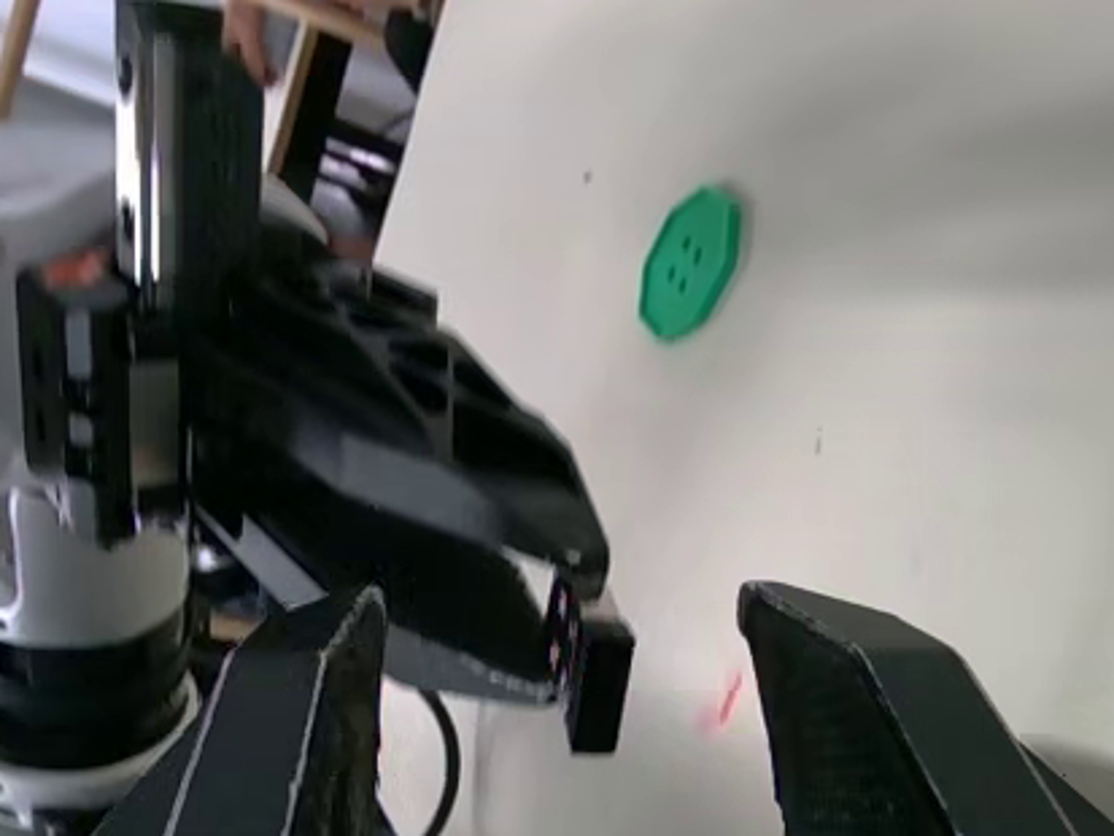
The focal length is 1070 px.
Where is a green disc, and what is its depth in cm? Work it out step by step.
Pixel: (689, 262)
Opposite edges: (656, 335), (729, 188)
Size in pixels = √((729 − 656)² + (335 − 188)²) = 164 px
Physical size ≈ 4.9 cm
Distance = focal length × physical size / size in pixels = 1070 × 4.9 / 164 = 32.0 cm
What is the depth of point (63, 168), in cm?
17.4
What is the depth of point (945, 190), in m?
0.244
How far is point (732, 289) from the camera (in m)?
0.314
